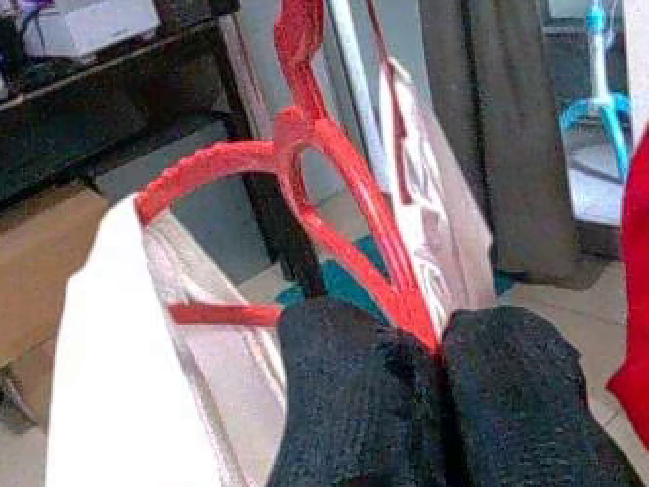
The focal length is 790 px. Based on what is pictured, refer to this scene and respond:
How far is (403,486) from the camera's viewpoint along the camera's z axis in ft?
0.206

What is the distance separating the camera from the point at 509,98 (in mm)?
1290

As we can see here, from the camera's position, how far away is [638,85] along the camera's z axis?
93.2 centimetres

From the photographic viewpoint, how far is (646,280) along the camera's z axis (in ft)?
1.598

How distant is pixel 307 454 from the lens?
0.070 metres

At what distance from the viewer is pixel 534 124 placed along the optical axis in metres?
1.292

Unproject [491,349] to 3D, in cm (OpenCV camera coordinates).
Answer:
(1.6, 1.0, 7.5)

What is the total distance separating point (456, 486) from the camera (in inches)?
2.66

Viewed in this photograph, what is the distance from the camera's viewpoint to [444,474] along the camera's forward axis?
0.220 ft

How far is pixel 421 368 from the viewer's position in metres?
0.075
